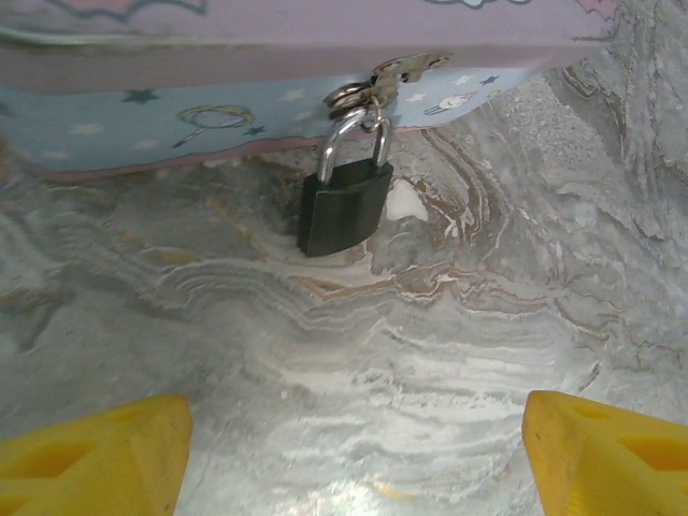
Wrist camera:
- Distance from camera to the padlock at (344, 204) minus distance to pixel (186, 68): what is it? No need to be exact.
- Roughly 64mm.
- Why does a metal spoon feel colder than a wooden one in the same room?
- Metal conducts heat away from your hand faster than wood does.
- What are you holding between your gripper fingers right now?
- Nothing
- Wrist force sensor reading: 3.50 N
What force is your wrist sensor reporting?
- 3.50 N
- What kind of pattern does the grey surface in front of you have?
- It has wavy, marble-like bands in grey, white and brown.
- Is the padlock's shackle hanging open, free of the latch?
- No
